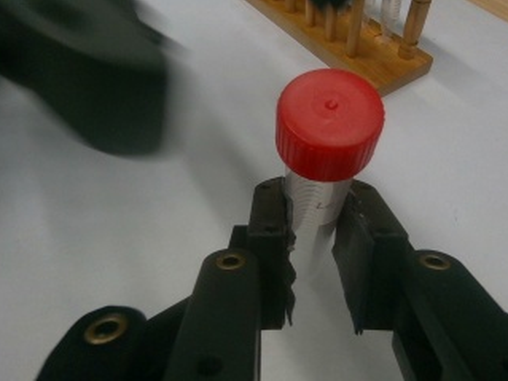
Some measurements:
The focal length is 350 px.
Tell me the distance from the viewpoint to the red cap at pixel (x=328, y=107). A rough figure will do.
Along the camera's viewing axis, the red cap at pixel (x=328, y=107) is 6 cm out.
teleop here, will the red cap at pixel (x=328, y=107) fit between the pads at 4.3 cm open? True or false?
True
